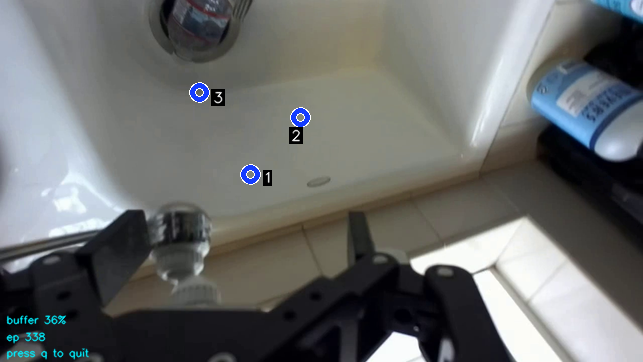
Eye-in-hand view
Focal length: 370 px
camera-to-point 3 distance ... 16 in
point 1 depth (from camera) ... 14 in
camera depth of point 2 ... 16 in
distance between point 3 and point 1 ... 5 in
